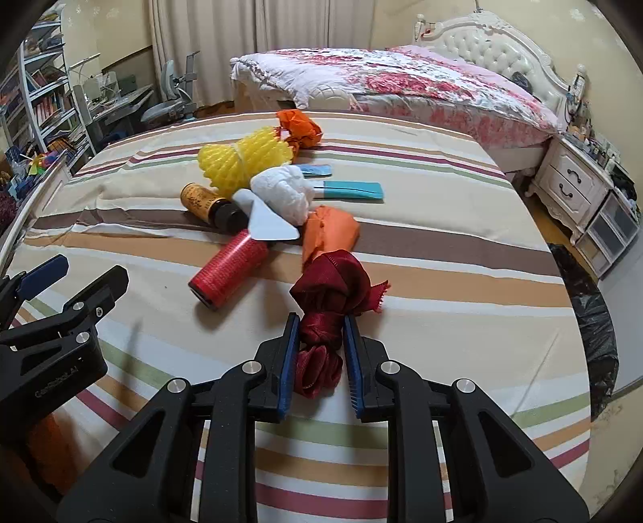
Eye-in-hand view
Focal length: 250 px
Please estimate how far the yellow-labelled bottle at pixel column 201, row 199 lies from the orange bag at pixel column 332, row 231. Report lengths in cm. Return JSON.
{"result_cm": 10.4}
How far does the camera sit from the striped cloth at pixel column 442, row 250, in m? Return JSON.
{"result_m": 0.166}
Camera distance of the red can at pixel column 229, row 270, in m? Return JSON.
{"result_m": 0.135}
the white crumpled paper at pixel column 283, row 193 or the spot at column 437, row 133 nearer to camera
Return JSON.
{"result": "white crumpled paper at pixel column 283, row 193"}
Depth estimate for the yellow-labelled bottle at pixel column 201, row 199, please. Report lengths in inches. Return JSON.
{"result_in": 6.7}
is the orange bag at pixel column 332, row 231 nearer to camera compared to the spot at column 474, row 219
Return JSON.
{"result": true}
